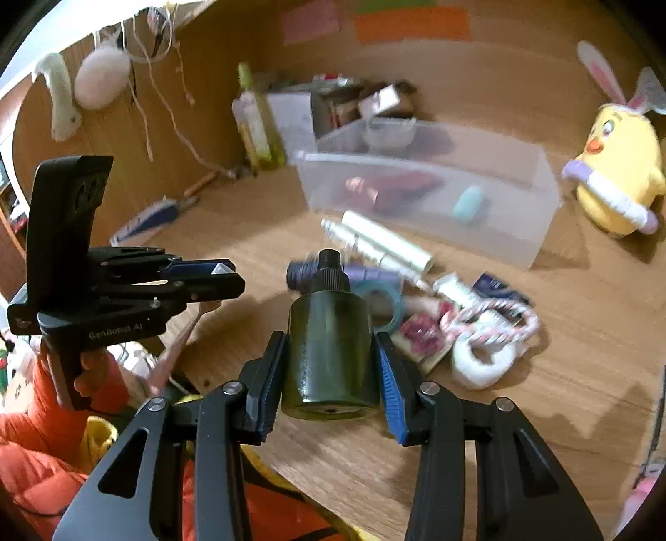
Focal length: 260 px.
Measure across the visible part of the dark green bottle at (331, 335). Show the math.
Physical span ≈ 3.5 cm
Endpoints: (289, 335), (371, 335)
Span in pixels = 371 - 289 = 82 px
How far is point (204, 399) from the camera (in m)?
0.07
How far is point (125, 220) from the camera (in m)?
0.36
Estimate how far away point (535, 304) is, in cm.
15.6
